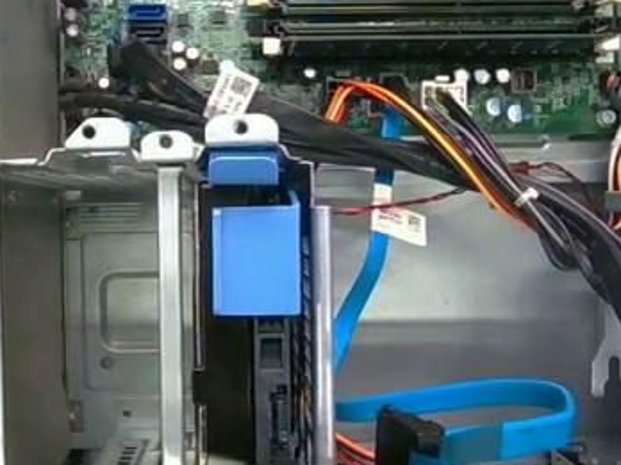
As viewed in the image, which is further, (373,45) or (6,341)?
(373,45)

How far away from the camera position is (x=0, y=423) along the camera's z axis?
0.155m

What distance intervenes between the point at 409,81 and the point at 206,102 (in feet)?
0.343

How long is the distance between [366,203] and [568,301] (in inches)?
4.88

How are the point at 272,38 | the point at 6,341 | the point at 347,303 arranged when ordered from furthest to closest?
1. the point at 272,38
2. the point at 347,303
3. the point at 6,341

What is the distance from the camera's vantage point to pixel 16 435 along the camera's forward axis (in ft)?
0.720

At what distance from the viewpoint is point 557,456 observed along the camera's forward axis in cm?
32.4

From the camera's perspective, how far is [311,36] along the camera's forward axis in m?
0.296

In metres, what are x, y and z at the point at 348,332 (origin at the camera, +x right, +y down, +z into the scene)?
(0.014, 0.037, 0.264)

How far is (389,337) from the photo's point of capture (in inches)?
13.21

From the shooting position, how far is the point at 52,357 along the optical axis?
282 mm

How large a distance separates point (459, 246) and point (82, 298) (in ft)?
0.576

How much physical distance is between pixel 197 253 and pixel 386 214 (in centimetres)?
11.1

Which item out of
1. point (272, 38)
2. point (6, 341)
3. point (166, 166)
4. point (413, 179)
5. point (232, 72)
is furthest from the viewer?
point (413, 179)

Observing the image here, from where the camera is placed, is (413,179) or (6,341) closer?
(6,341)

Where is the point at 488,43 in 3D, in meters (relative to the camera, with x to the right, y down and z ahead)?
(0.073, -0.078, 0.297)

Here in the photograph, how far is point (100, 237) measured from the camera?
315mm

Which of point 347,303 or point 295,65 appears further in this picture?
point 295,65

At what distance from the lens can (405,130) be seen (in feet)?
0.913

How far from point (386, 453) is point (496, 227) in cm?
18.1

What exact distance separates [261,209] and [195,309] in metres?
0.030

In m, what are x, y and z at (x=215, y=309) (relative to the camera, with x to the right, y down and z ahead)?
(-0.023, 0.018, 0.169)

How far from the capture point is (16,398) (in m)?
0.222
